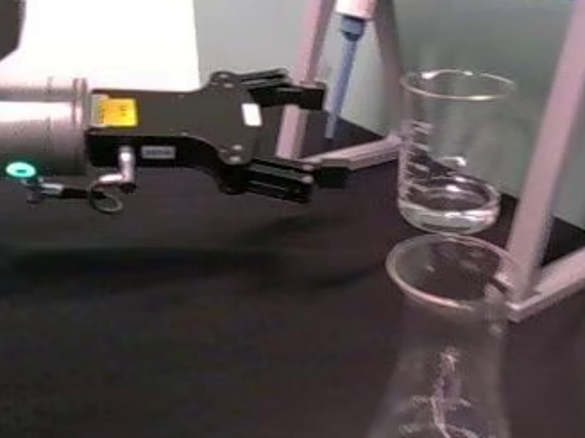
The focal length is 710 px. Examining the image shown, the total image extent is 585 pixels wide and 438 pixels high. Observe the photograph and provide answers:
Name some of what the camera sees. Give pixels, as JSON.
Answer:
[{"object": "flask", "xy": [435, 401]}]

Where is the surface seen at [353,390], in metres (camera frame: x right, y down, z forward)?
(0.035, 0.097, 0.393)

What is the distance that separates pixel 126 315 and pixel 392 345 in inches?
6.84

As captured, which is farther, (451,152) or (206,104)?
(451,152)

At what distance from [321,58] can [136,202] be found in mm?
206

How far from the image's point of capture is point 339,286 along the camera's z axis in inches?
19.53

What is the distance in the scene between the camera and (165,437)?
0.368m

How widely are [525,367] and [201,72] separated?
882 mm

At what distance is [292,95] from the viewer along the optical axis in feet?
1.549

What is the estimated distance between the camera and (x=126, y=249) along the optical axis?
55.6cm

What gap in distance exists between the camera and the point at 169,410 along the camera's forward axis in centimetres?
38.6

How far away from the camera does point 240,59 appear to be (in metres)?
1.048

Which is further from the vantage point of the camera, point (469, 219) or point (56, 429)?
point (469, 219)

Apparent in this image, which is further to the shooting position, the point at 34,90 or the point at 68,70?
the point at 68,70

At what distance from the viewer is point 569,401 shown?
37.6 cm

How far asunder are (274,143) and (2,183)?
0.262m

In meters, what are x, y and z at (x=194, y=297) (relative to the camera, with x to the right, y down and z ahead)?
(-0.065, 0.054, 0.490)

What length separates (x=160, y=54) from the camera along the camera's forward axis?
114.3 centimetres
